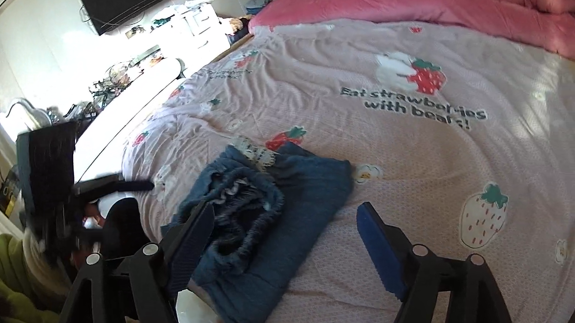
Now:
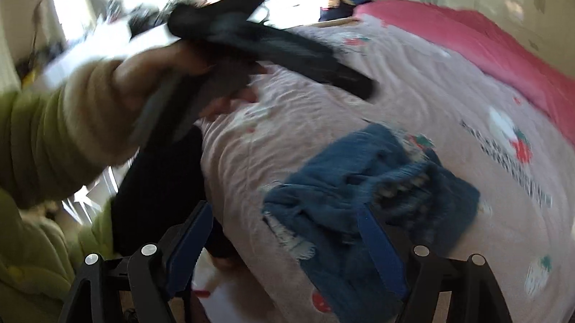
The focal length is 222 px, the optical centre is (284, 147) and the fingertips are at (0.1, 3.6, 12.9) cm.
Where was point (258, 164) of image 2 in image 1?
[169, 213]
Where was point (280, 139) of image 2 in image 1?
[179, 188]
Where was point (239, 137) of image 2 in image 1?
[156, 198]
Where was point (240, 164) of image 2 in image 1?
[160, 218]
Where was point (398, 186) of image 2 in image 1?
[214, 201]
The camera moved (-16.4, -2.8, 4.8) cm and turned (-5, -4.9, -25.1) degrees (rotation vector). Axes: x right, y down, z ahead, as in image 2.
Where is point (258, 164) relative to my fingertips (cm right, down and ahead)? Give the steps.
In image 1: (169, 213)
Lens distortion: too large to triangulate
Depth ≈ 32.0 cm
Right of the camera = (x − centre x) × depth / focal length = (258 − 284) × 32.0 / 222 = -3.7 cm
Down from the camera = (y − centre y) × depth / focal length = (164 − 147) × 32.0 / 222 = 2.5 cm
From the fingertips = (right, down, depth) − fingertips = (-3.7, 2.5, 32.0) − (0.1, 3.6, 12.9) = (-3.8, -1.1, 19.1) cm
Between the fingers? no
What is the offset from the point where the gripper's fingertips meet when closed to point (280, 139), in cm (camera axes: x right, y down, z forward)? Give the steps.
In image 1: (179, 188)
Lens distortion: too large to triangulate
Depth ≈ 34.6 cm
Right of the camera = (x − centre x) × depth / focal length = (280 − 284) × 34.6 / 222 = -0.6 cm
Down from the camera = (y − centre y) × depth / focal length = (139 − 147) × 34.6 / 222 = -1.2 cm
From the fingertips = (right, down, depth) − fingertips = (-0.6, -1.2, 34.6) − (0.1, 3.6, 12.9) = (-0.7, -4.8, 21.7) cm
Between the fingers? no
